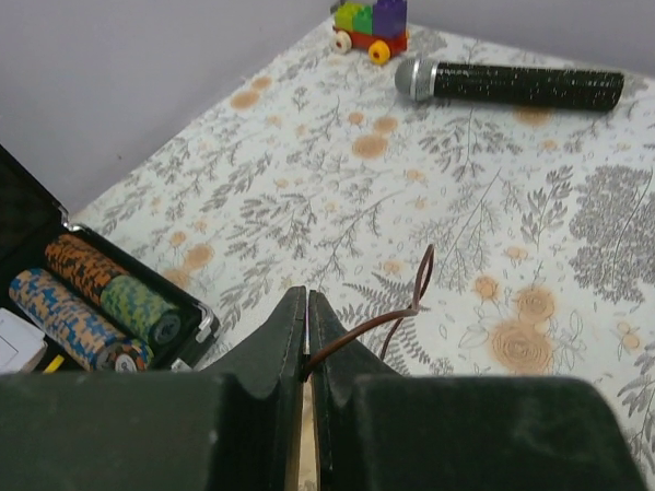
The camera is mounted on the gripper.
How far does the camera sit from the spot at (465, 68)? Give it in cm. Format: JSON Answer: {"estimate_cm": 48.2}
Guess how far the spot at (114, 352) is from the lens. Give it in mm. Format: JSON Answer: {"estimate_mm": 340}
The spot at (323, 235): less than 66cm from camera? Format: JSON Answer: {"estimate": true}
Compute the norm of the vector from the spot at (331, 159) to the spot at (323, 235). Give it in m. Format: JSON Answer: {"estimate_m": 0.108}
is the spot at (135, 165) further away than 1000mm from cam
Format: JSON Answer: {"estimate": false}
